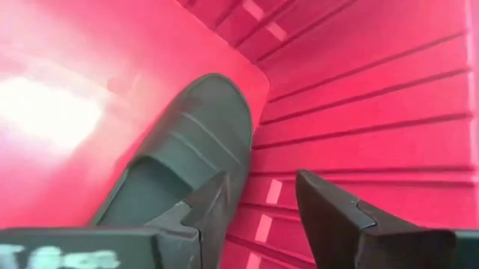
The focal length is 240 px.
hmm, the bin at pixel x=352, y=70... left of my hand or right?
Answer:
right
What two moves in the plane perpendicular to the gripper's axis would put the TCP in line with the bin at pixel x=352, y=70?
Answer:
right 3.3 inches and up 1.4 inches
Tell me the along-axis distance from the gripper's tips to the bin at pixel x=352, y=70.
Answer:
4.6 inches
